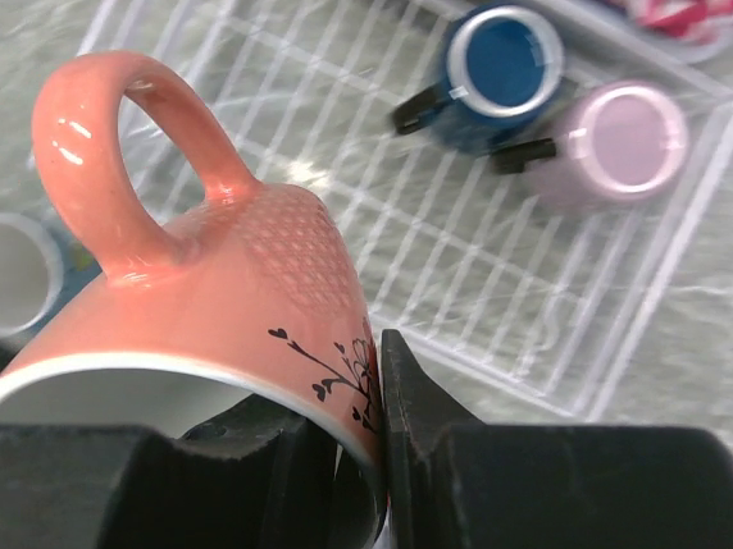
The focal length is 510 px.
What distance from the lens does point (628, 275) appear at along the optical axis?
466mm

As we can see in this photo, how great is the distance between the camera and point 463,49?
32.9cm

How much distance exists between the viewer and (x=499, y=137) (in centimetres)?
35.4

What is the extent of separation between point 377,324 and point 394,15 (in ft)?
0.92

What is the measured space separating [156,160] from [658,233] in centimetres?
46.6

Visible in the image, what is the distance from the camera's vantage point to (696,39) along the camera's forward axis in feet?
1.09

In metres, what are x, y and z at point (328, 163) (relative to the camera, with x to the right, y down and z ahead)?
(-0.034, -0.100, 0.455)

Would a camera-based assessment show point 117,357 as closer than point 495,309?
Yes

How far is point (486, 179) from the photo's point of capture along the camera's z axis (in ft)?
1.51

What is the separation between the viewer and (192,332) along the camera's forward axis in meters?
0.09

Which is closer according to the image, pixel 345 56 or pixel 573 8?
pixel 573 8

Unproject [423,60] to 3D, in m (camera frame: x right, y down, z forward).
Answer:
(0.052, -0.194, 0.456)

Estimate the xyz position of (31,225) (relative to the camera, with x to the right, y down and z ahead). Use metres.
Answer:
(-0.231, -0.034, 0.350)

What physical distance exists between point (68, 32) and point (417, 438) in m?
0.52

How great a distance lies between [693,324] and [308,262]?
1.580 feet

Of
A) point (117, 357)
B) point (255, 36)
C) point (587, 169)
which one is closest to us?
point (117, 357)

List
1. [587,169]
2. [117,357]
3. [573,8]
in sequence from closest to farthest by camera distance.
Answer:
[117,357], [587,169], [573,8]

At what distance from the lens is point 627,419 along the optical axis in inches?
18.47

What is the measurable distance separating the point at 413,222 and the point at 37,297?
30.0cm

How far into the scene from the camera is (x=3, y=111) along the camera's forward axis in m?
0.45

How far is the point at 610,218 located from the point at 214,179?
0.42 meters

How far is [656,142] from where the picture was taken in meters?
0.33

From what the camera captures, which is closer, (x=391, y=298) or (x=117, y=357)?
(x=117, y=357)
